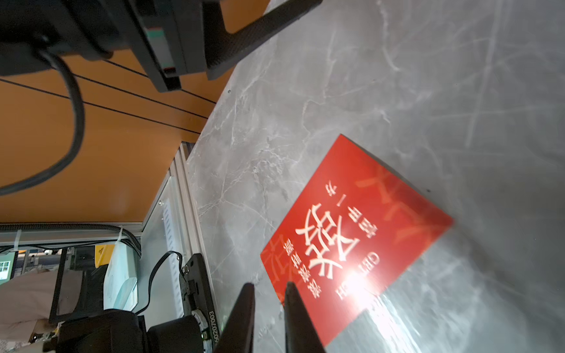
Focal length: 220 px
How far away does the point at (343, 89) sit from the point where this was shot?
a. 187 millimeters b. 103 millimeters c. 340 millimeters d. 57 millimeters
a.
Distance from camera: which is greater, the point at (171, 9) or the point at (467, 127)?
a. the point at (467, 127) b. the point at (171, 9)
a.
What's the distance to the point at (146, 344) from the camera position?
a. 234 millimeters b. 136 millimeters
a.
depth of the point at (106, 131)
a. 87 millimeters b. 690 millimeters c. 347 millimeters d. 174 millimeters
c.
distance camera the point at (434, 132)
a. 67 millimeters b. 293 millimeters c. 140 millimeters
c.
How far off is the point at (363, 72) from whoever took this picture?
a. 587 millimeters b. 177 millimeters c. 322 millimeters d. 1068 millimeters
b.
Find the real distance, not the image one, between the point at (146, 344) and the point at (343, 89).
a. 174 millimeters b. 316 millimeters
b.
